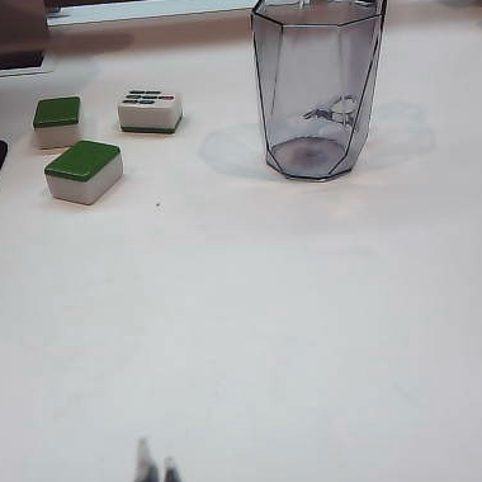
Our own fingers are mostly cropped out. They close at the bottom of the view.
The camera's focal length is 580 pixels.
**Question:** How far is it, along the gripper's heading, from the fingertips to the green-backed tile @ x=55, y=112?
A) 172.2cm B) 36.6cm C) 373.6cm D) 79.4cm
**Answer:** B

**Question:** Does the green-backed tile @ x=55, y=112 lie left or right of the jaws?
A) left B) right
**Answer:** A

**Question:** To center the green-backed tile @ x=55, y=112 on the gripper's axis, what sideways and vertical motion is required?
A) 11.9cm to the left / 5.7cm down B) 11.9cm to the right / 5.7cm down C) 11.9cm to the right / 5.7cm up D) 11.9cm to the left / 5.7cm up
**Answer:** A

